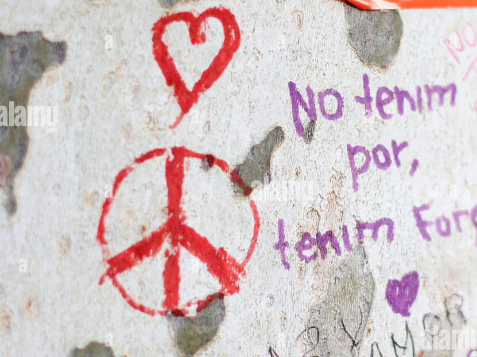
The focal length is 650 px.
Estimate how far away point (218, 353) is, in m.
0.236
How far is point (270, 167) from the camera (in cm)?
24.3
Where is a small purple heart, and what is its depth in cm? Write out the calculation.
Location: (403, 293)
Edge pixels: (394, 310), (415, 270)
Size in pixels = √((415 − 394)² + (310 − 270)²) = 45 px
True size ≈ 1.8 cm
Distance = focal length × true size ÷ size in pixels = 650 × 1.8 ÷ 45 = 26.0 cm
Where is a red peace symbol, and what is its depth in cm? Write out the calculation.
Location: (175, 237)
Edge pixels: (172, 312), (179, 146)
Size in pixels = √((179 − 172)² + (312 − 146)²) = 166 px
True size ≈ 6.0 cm
Distance = focal length × true size ÷ size in pixels = 650 × 6.0 ÷ 166 = 23.5 cm
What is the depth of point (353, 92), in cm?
25.5
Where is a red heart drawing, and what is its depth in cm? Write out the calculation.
Location: (195, 40)
Edge pixels: (171, 128), (216, 7)
Size in pixels = √((216 − 171)² + (128 − 7)²) = 129 px
True size ≈ 4.7 cm
Distance = focal length × true size ÷ size in pixels = 650 × 4.7 ÷ 129 = 23.7 cm
